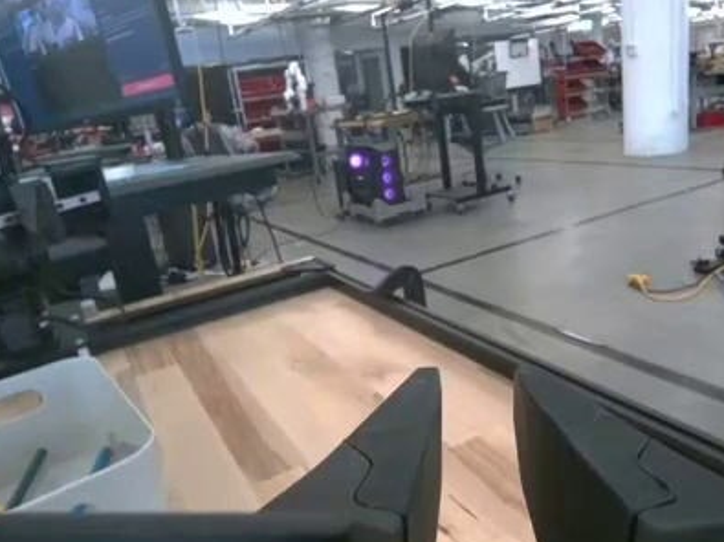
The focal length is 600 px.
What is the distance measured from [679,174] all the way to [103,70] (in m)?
4.865

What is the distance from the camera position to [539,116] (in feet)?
19.494

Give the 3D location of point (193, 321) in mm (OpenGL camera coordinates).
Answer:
(-209, -64, -769)

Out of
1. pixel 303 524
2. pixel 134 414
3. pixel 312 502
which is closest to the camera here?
pixel 303 524

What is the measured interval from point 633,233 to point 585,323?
143.2cm

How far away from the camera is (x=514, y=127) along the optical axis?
6.123 m

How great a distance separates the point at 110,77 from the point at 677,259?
304.8 centimetres

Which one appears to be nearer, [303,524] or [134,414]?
[303,524]

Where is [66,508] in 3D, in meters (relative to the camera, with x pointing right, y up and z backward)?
(-0.148, -0.120, -0.311)

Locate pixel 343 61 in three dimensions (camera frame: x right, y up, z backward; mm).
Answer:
(-150, 1897, -5454)

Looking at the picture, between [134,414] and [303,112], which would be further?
[303,112]

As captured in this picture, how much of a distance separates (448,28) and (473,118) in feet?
2.542

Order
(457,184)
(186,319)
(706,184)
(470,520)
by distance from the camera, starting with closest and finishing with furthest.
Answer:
(470,520) < (186,319) < (706,184) < (457,184)

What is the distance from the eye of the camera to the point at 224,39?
533.0 centimetres

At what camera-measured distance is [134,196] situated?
3.635 feet

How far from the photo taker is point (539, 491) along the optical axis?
9.3 cm

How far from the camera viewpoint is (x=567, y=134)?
6.290m

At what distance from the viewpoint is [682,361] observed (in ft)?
7.088

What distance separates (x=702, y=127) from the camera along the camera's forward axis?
585.3 cm

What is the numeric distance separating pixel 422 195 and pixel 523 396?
16.513ft

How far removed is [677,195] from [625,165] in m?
1.102

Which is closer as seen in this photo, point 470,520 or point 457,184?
point 470,520

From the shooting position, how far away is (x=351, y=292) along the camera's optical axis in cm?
78.1
